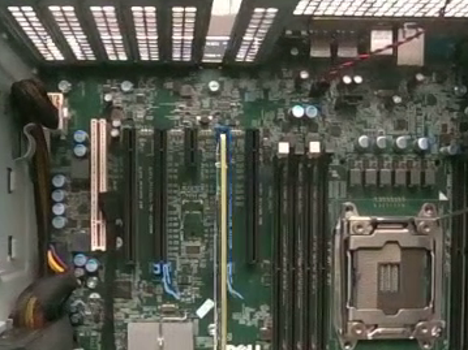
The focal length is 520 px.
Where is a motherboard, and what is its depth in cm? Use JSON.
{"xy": [296, 190], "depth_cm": 34.8}
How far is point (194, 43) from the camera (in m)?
0.305
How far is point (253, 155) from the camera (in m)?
0.342
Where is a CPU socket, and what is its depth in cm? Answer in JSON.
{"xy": [389, 258], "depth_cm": 35.1}
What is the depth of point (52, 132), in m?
0.337
